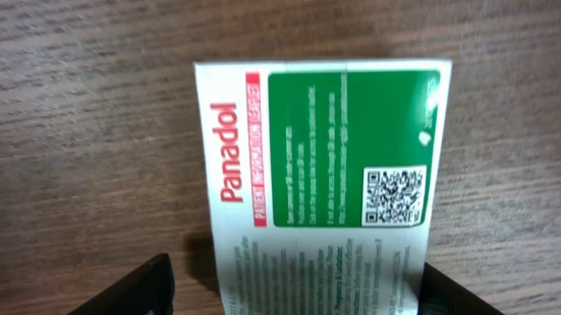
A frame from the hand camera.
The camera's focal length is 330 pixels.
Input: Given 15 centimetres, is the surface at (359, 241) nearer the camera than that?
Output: yep
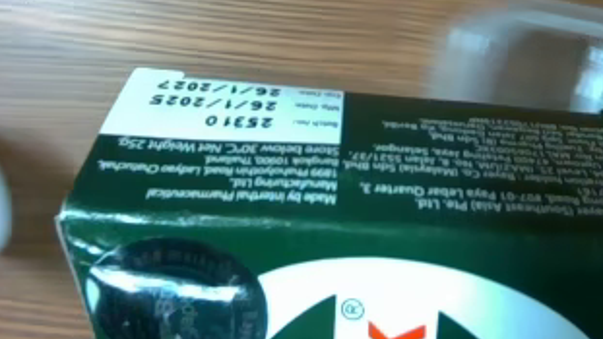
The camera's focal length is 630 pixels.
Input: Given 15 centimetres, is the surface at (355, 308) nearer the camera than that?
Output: yep
